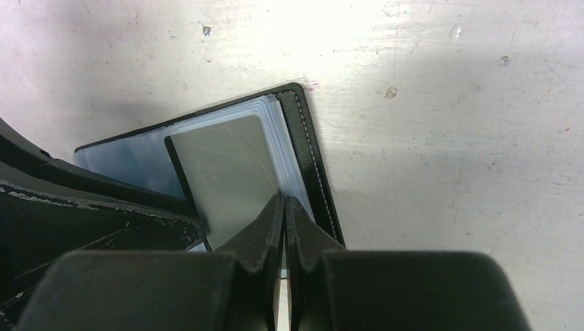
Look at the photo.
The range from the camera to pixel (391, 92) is 13 centimetres.
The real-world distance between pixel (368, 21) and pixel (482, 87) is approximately 5 centimetres.
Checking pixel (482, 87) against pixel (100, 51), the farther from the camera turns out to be pixel (100, 51).
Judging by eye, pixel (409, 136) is 13 centimetres from the camera.
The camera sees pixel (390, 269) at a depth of 3 centimetres.
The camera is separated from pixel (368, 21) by 13 centimetres.
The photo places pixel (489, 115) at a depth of 12 centimetres.
